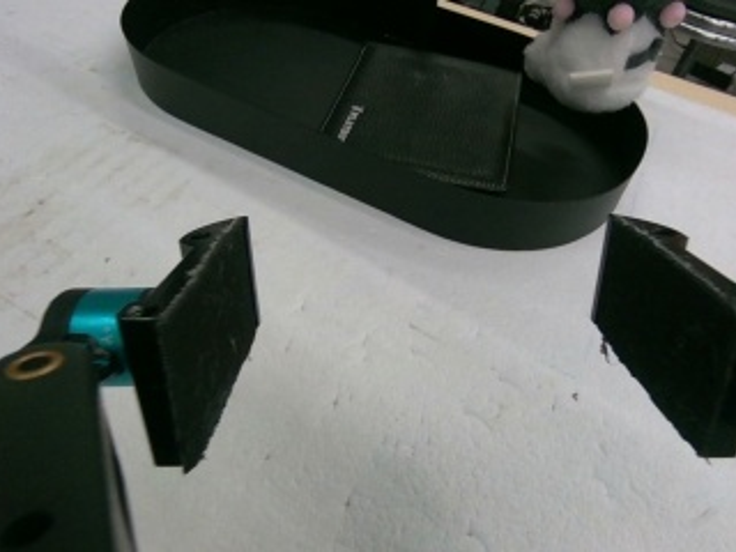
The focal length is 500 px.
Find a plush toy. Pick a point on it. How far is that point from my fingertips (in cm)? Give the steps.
Where the fingertips would meet: at (425, 304), depth ~ 11.2 cm
Plush toy: at (592, 58), depth ~ 23.8 cm
Forward = object depth - fingertip depth = 23.8 - 11.2 = 12.6 cm
Right of the fingertips ~ 9.0 cm
Down from the fingertips ~ -11.1 cm
Distance = sqrt(forward**2 + right**2 + down**2) = sqrt(12.6**2 + 9.0**2 + (-11.1)**2) = 19.1 cm
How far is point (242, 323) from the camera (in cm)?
10.4
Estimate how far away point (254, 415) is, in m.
0.165
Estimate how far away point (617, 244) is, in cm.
10.4
